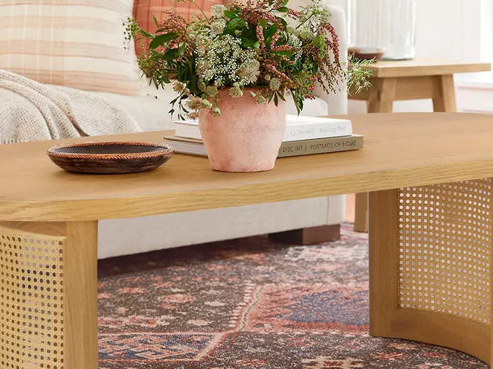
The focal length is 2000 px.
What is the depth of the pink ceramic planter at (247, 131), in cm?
374.0
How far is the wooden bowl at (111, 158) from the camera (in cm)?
371.5
